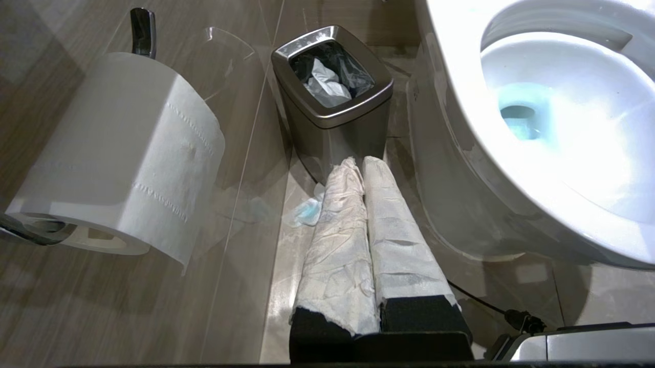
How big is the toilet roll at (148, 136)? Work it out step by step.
True size ≈ 11.7 cm
Endpoints: (91, 249), (180, 75)
Apparent size = √((180 - 91)² + (249 - 75)²) = 195 px
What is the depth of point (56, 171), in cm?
15.7
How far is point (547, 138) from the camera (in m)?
0.599
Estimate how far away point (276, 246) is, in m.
0.777
